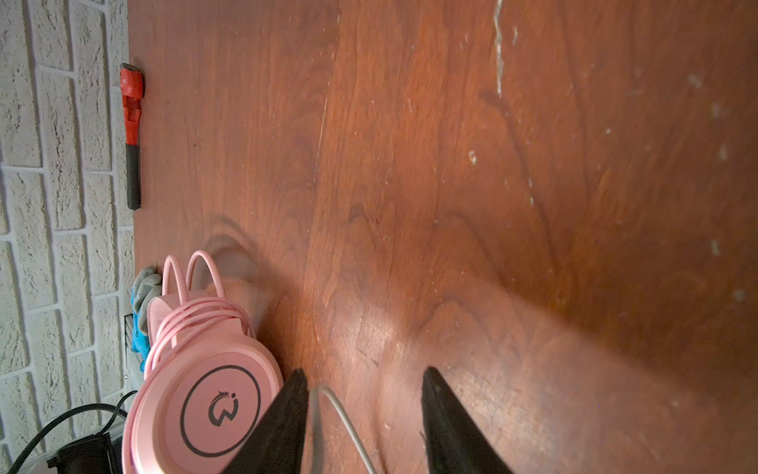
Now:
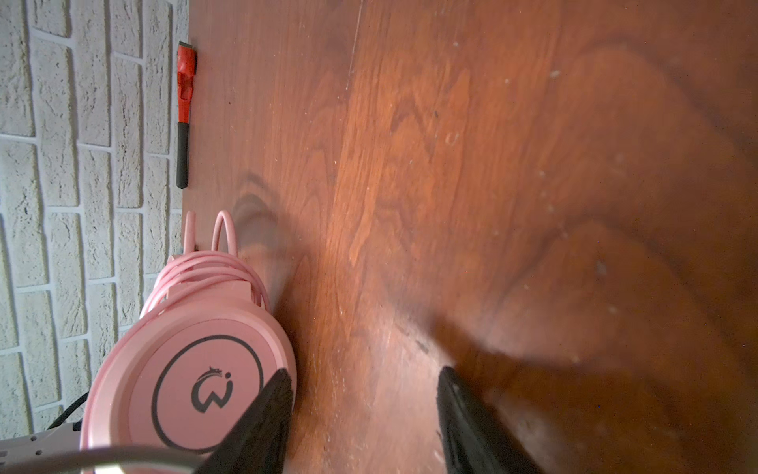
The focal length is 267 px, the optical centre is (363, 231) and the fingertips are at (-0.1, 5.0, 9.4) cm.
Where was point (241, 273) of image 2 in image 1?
[231, 312]
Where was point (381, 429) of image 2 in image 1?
[352, 415]
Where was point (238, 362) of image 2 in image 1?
[240, 384]
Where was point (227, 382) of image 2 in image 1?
[234, 400]
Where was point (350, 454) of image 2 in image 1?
[330, 435]
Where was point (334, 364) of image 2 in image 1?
[314, 375]
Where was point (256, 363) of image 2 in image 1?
[253, 382]
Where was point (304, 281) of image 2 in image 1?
[285, 314]
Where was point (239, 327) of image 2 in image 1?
[237, 357]
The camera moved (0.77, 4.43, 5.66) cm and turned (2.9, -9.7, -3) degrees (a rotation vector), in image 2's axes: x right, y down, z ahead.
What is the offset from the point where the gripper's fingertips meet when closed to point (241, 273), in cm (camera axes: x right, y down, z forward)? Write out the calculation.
Same point in image 1: (231, 312)
Lens distortion: small, but non-square pixels can throw off triangulation
Depth by eye ≈ 18.0 cm
Right of the camera = (x − centre x) × depth ÷ focal length = (241 − 363) × 18.0 ÷ 267 = -8.2 cm
Down from the camera = (y − centre y) × depth ÷ focal length = (273 − 231) × 18.0 ÷ 267 = 2.8 cm
From the fingertips = (right, down, depth) − fingertips = (-8.2, 2.8, 18.0) − (-0.1, 5.0, 9.4) = (-8.1, -2.2, 8.6) cm
Between the fingers? no
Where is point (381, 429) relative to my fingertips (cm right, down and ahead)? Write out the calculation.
Same point in image 1: (352, 415)
Lens distortion: small
With the camera's turn undone = (352, 415) rotated by (-2.9, 9.7, 3) degrees = (387, 437)
Disparity in y = 437 − 429 = 8 px, too small to triangulate
Depth by eye ≈ 12.2 cm
Right of the camera ≈ 0.9 cm
Down from the camera ≈ 8.5 cm
From the fingertips = (right, down, depth) − fingertips = (0.9, 8.5, 12.2) − (-0.1, 5.0, 9.4) = (1.0, 3.5, 2.8) cm
Between the fingers? no
